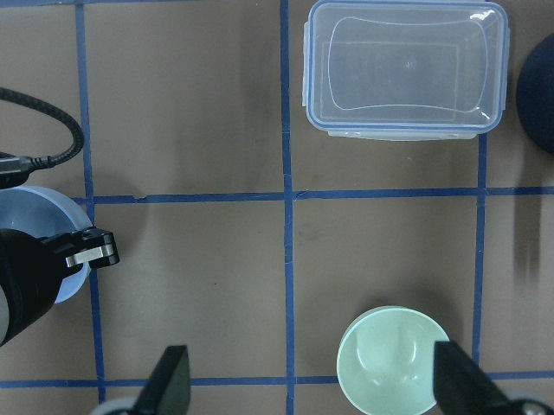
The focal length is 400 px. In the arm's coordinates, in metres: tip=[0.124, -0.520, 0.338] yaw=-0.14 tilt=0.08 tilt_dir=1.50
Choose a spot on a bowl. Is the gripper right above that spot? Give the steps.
Bowl: at (387, 346)
Spot straight below the gripper: (291, 244)
Offset right in the image ≈ 0.118 m
Offset up in the image ≈ -0.130 m
Image right, in the arm's axes = (cos(yaw), sin(yaw)) = (cos(-0.14), sin(-0.14)) = (0.990, -0.140)
Image up, in the arm's axes = (-sin(yaw), cos(yaw)) = (0.140, 0.990)
Move = offset right × image right + offset up × image up = 0.118 × (0.990, -0.140) + (-0.130) × (0.140, 0.990) = (0.099, -0.145) m
New position = tip + move = (0.124, -0.520) + (0.099, -0.145) = (0.223, -0.665) m
Distance to move = √(0.099² + (-0.145)²) = 0.176 m
Lined up (within 0.02 m)? 0.176 ≥ 0.02, so no
